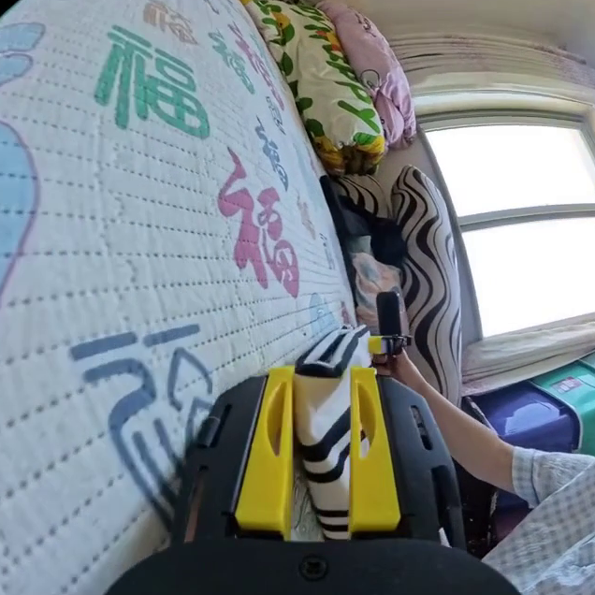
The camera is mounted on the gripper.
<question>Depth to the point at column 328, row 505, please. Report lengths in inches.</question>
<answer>5.1 inches</answer>
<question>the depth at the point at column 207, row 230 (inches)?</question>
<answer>5.2 inches</answer>
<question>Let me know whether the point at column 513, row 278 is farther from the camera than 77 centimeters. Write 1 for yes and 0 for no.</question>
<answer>1</answer>
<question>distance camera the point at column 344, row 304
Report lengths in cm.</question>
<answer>47.6 centimeters</answer>
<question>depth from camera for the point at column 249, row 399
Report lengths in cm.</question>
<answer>9.7 centimeters</answer>
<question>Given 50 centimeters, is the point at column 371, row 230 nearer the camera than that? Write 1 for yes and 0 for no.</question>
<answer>0</answer>
